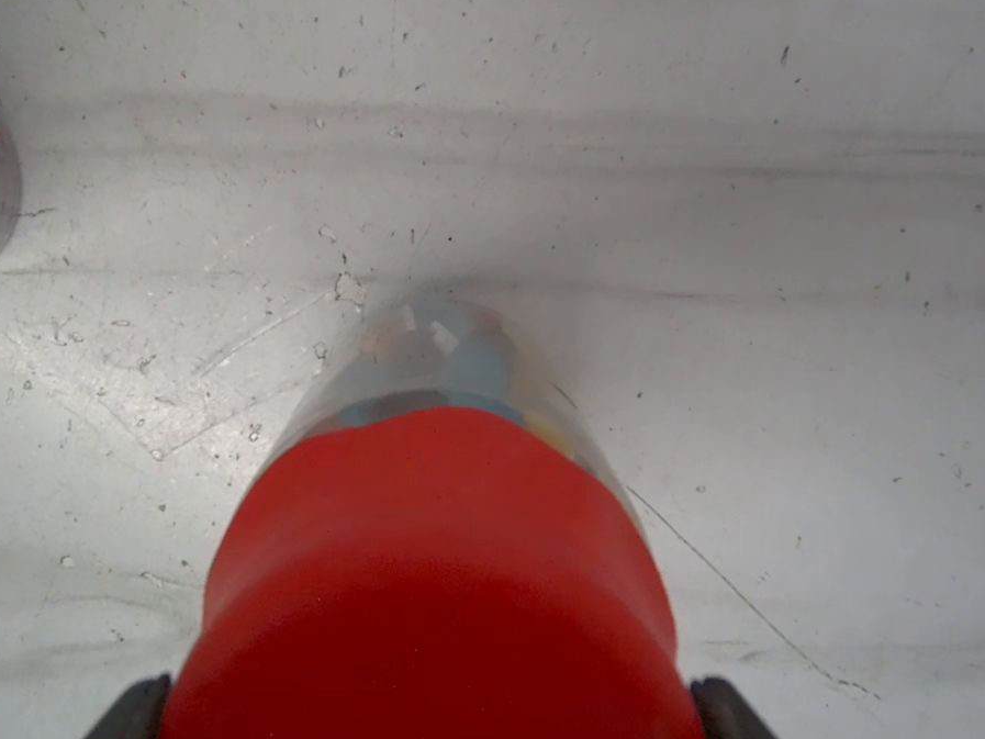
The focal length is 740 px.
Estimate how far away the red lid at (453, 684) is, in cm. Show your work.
True size ≈ 5.1 cm
Opposite edges: (176, 684), (682, 684)
Size in the image = 682 - 176 = 506 px
Distance from the camera = focal length · true size / size in the image = 740 · 5.1 / 506 = 7.5 cm
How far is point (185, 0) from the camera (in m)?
0.195
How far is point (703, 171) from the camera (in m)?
0.199
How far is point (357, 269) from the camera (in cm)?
20.5
